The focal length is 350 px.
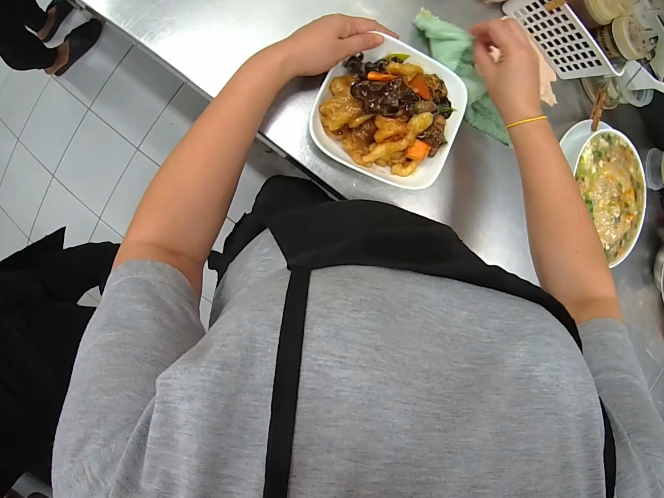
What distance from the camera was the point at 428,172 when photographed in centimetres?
35.6

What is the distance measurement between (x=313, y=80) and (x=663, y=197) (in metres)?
0.72

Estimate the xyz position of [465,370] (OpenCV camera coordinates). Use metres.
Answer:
(0.066, 0.062, 0.160)

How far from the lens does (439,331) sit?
0.562 ft

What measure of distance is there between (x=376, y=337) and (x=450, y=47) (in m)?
0.34

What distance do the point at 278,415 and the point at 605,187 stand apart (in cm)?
50.2

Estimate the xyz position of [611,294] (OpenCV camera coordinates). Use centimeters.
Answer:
(25.6, 4.3, 24.7)

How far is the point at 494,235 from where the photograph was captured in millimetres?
445

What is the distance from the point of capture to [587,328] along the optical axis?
9.08 inches

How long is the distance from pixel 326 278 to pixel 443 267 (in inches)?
2.93

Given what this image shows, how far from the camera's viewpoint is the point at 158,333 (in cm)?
17.7

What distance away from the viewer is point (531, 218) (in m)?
0.31

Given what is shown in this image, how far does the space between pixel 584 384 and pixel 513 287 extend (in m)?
0.08

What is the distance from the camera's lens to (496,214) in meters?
0.44

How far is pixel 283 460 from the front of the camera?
0.11 meters

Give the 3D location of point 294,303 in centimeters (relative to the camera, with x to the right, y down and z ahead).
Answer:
(-1.7, 2.4, 15.4)

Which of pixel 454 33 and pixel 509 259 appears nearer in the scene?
pixel 454 33

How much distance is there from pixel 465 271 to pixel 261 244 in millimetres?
190

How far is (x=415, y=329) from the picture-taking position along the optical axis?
16.7 cm
